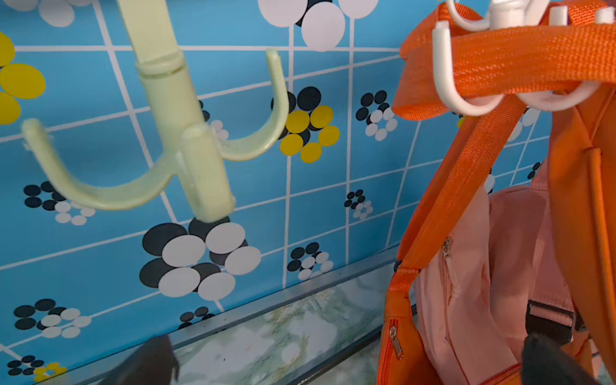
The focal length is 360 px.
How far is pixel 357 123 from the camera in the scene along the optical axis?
1.705ft

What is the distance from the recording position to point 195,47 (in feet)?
1.25

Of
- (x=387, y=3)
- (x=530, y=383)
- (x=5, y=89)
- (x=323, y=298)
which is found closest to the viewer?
(x=530, y=383)

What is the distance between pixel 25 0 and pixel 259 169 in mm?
285

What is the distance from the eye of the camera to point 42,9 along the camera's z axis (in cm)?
32.0

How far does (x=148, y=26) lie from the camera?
0.11 m

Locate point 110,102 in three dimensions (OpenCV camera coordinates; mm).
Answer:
(-201, -90, 386)

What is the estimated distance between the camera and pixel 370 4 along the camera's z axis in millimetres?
419

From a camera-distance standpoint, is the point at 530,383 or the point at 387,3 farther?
the point at 387,3

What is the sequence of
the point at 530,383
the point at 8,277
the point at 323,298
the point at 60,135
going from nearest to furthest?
the point at 530,383, the point at 60,135, the point at 8,277, the point at 323,298

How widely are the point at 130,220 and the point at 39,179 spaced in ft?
0.34

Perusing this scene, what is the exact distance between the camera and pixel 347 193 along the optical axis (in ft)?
1.94

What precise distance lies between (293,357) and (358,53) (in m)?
0.41

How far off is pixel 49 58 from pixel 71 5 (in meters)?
0.05

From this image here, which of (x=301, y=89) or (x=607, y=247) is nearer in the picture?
(x=607, y=247)

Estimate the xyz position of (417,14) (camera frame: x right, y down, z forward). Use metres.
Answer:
(0.146, -0.221, 0.449)

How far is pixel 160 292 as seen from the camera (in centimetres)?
56.7

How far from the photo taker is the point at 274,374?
0.54m

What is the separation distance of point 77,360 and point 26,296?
14.4 centimetres

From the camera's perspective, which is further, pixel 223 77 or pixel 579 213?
pixel 223 77

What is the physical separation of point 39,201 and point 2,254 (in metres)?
0.08

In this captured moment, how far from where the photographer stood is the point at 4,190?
1.320ft

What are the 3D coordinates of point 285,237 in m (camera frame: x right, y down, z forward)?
(-0.031, 0.064, 0.597)
